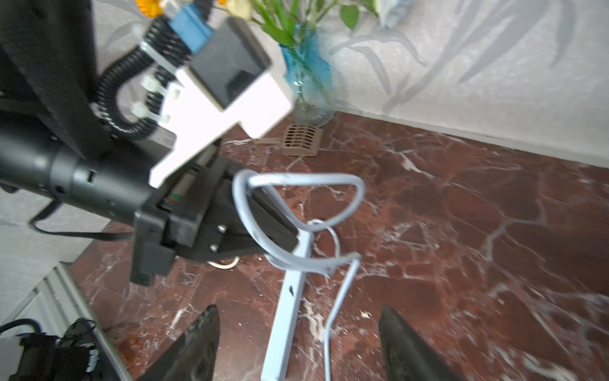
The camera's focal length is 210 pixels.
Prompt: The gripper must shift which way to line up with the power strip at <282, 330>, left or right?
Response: left

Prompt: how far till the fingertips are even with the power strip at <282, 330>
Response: ~15.1 cm

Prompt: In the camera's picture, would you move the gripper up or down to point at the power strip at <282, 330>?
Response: down

